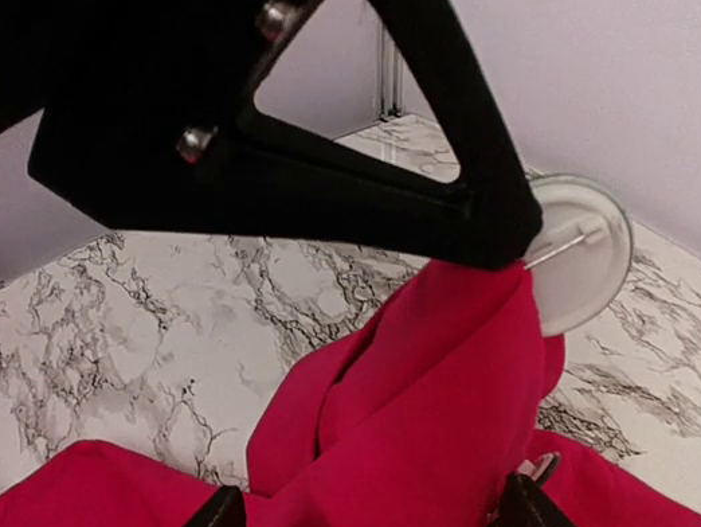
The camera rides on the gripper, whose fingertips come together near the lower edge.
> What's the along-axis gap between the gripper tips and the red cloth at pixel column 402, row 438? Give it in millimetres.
6 millimetres
